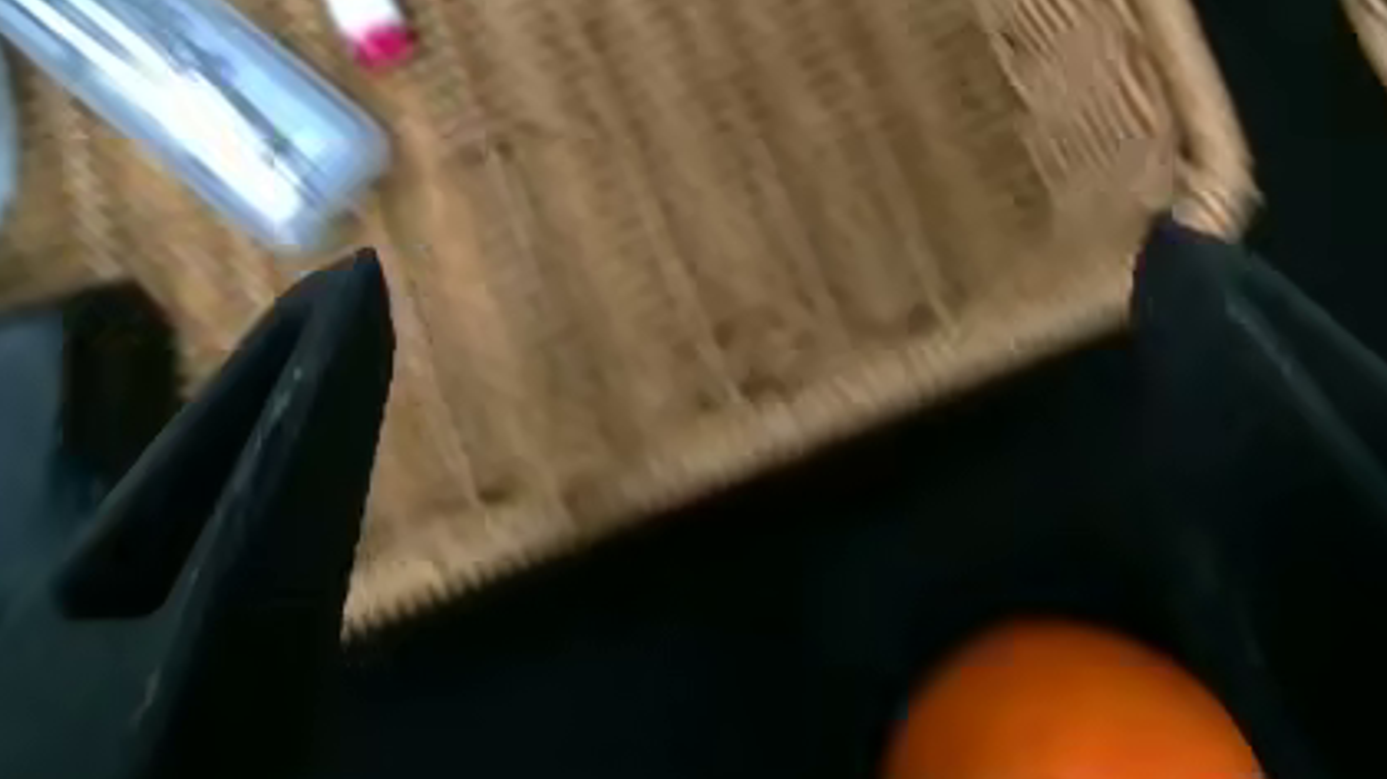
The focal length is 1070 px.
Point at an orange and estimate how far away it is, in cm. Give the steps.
Pixel: (1081, 757)
Edge pixels: (887, 755), (1243, 742)
Apparent size = sqrt((1243 - 887)^2 + (755 - 742)^2) = 356 px
Real size ≈ 6.7 cm
Depth = focal length * real size / apparent size = 1070 * 6.7 / 356 = 20.1 cm
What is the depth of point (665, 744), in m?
0.238
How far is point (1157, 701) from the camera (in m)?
0.198
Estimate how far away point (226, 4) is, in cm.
23.3
